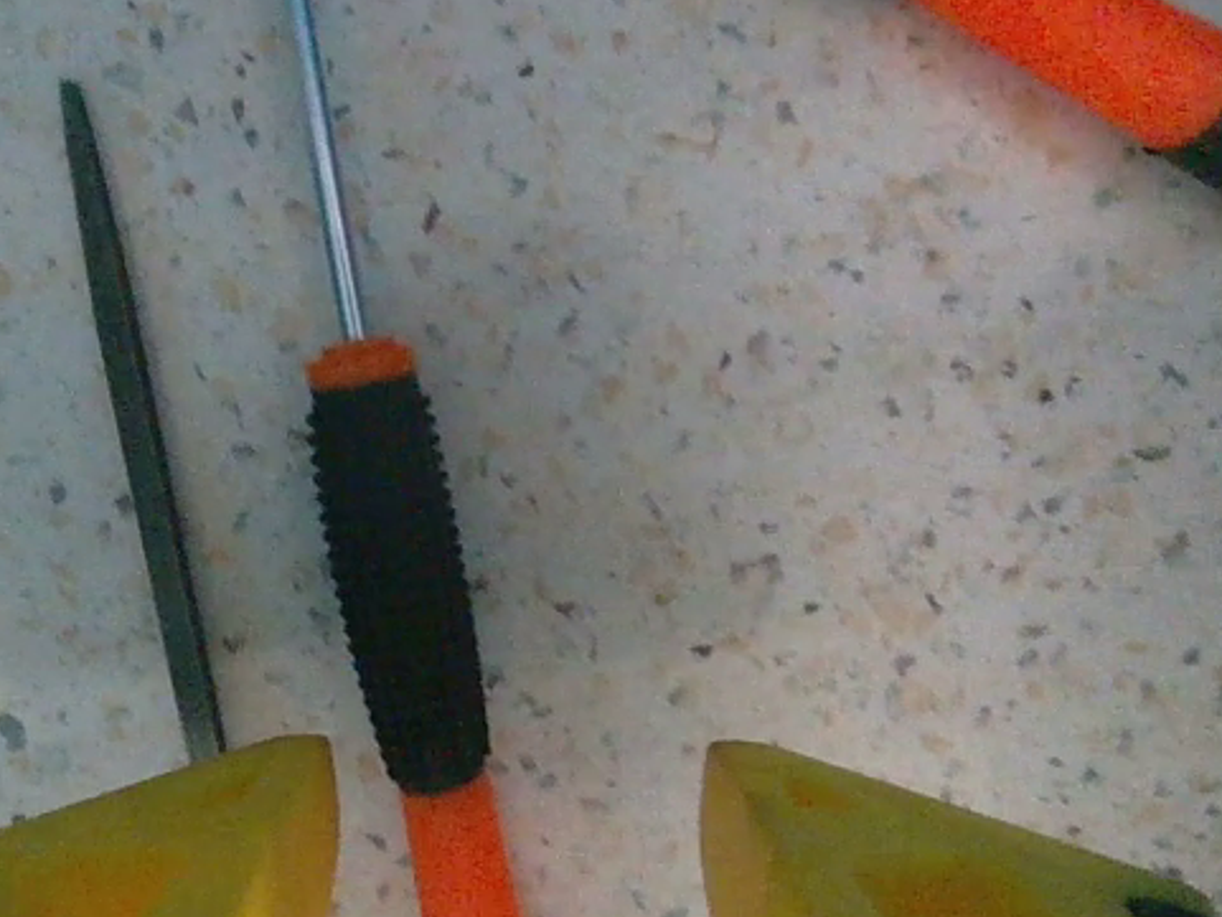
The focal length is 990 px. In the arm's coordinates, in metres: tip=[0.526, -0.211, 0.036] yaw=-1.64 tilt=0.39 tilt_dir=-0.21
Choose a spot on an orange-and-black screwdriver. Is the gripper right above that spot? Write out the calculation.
Orange-and-black screwdriver: pixel (397, 588)
Spot straight below the gripper: (508, 718)
Gap right in the picture ≈ -0.011 m
Gap up in the picture ≈ 0.018 m
Picture right, in the arm's axes = (cos(yaw), sin(yaw)) = (cos(-1.64), sin(-1.64)) = (-0.069, -0.998)
Picture up, in the arm's axes = (-sin(yaw), cos(yaw)) = (0.998, -0.069)
Move = gap right × picture right + gap up × picture up = -0.011 × (-0.069, -0.998) + 0.018 × (0.998, -0.069) = (0.019, 0.010) m
Goal = tip + move = (0.526, -0.211) + (0.019, 0.010) = (0.545, -0.201) m
Length of the move = √(0.019² + 0.010²) = 0.021 m
Lined up (within 0.02 m)? 0.021 ≥ 0.02, so no
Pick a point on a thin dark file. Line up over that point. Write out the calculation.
Thin dark file: pixel (141, 407)
Spot straight below the gripper: (508, 718)
Gap right in the picture ≈ -0.040 m
Gap up in the picture ≈ 0.035 m
Picture right, in the arm's axes = (cos(yaw), sin(yaw)) = (cos(-1.64), sin(-1.64)) = (-0.069, -0.998)
Picture up, in the arm's axes = (-sin(yaw), cos(yaw)) = (0.998, -0.069)
Move = gap right × picture right + gap up × picture up = -0.040 × (-0.069, -0.998) + 0.035 × (0.998, -0.069) = (0.038, 0.038) m
Goal = tip + move = (0.526, -0.211) + (0.038, 0.038) = (0.564, -0.173) m
Length of the move = √(0.038² + 0.038²) = 0.054 m
Already lined up (within 0.02 m)? 0.054 ≥ 0.02, so no
